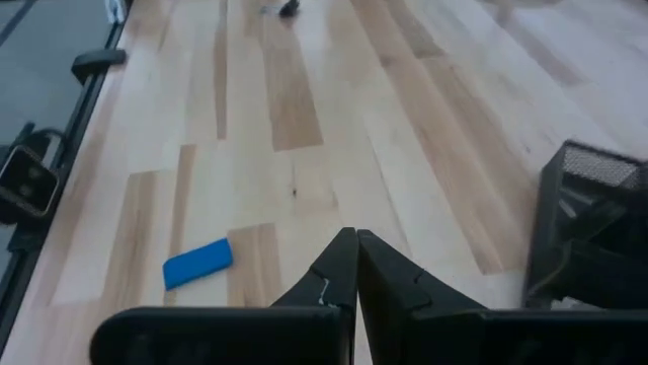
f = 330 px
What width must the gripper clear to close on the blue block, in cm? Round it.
2
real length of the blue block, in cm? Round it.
5
